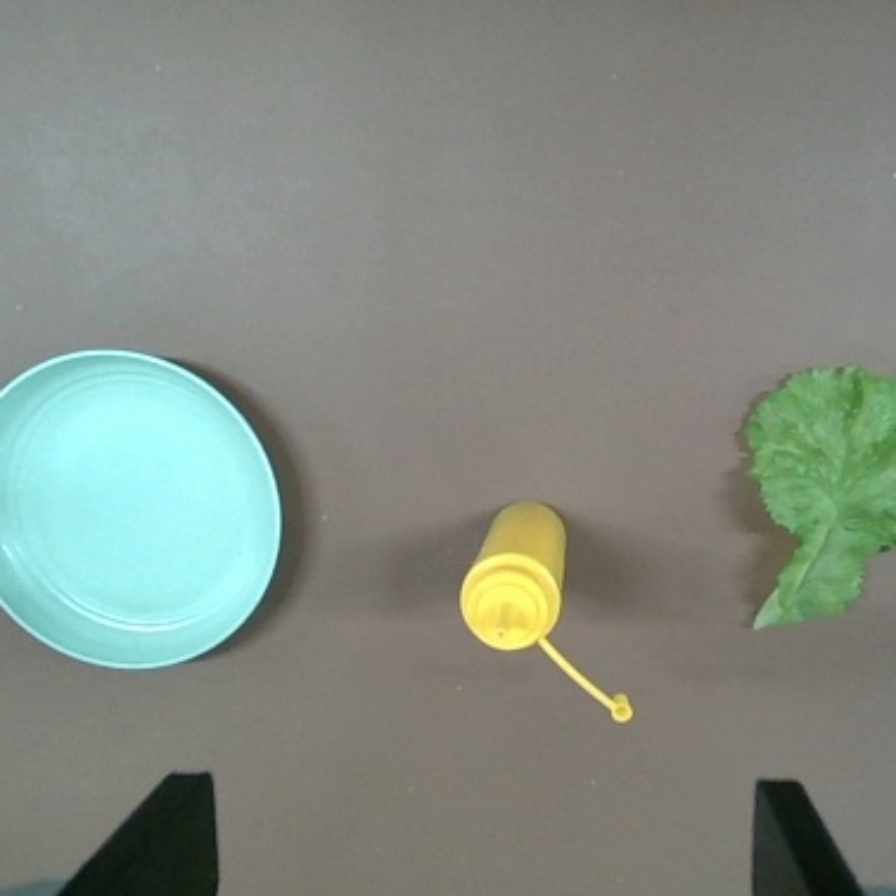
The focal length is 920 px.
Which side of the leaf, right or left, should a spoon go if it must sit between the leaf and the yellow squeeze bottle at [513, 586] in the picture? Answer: left
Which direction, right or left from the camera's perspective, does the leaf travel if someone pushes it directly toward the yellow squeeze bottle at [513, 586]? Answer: left
